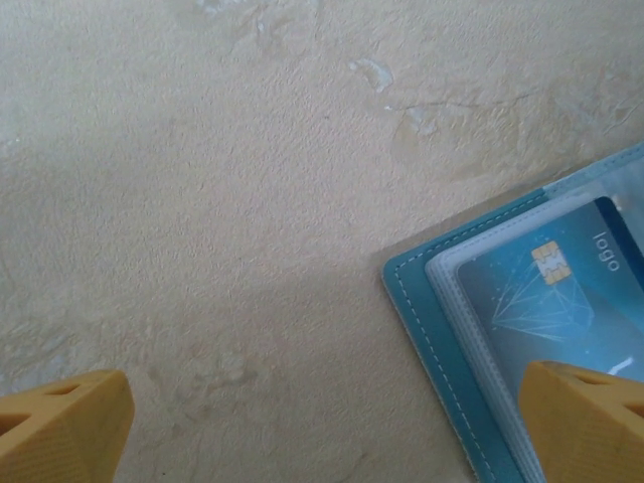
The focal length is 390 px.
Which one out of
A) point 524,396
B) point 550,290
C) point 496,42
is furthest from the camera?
point 496,42

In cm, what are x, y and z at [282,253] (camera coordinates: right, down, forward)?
(-1.1, 0.4, 12.1)

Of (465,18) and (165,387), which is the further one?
(465,18)

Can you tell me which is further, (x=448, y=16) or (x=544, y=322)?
(x=448, y=16)

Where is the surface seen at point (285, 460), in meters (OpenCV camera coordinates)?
(-0.009, 0.064, 0.112)

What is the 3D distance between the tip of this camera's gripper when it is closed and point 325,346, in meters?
0.024

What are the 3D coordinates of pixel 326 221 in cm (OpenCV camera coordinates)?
(0.3, -0.5, 12.3)

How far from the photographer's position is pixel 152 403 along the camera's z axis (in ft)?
0.368

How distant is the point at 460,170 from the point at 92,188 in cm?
11.7

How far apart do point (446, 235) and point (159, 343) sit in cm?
9.2

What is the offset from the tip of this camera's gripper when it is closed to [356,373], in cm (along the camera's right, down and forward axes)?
(1.1, 0.6, 2.3)

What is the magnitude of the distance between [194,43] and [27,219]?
0.250 feet

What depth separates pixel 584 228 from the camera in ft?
0.374

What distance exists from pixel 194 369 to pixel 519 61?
14.7 centimetres

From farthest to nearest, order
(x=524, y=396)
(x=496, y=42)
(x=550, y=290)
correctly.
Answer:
(x=496, y=42) → (x=550, y=290) → (x=524, y=396)

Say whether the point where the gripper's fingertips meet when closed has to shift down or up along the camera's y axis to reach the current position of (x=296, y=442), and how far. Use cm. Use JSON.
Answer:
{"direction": "down", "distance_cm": 2.5}

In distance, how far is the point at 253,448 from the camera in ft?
0.367

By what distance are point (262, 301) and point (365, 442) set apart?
0.051 metres

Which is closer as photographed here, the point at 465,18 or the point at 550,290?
the point at 550,290

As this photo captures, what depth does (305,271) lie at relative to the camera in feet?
0.394

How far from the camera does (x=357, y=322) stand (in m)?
0.119

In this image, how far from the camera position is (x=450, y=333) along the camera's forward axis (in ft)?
0.369

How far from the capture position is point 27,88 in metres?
0.124

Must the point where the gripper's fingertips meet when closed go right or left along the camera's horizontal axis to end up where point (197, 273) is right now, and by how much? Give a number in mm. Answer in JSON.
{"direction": "left", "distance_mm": 37}

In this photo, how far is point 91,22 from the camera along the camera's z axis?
0.128 metres

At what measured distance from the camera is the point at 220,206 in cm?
12.2
